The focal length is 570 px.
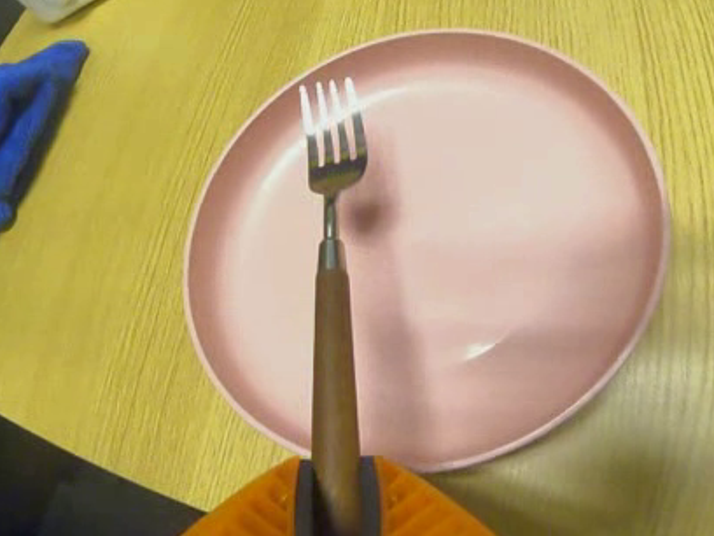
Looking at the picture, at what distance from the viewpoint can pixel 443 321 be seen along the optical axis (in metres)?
0.232

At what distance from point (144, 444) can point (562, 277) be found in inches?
8.92

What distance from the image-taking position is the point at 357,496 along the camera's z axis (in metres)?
0.129

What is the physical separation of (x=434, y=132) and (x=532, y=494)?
0.618ft

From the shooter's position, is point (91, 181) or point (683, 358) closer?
point (683, 358)

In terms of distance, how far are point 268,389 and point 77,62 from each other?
401mm

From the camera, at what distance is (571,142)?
232mm

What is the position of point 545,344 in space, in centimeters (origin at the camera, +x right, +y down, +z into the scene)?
(7.1, 3.4, 20.9)

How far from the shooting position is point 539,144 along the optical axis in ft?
0.784

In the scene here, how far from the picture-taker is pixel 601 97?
21.3 centimetres

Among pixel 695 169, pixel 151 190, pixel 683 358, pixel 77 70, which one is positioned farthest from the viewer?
pixel 77 70

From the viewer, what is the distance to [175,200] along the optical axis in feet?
1.089

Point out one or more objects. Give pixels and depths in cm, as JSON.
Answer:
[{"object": "fork", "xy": [335, 289], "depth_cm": 17.9}, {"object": "pink plate", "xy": [503, 253], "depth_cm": 23.1}]

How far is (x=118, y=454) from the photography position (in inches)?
11.09

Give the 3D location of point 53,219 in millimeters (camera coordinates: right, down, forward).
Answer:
(-224, -39, 382)

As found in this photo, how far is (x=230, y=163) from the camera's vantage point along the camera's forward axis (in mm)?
281

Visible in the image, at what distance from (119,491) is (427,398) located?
69.5 cm

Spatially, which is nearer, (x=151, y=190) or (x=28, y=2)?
(x=151, y=190)
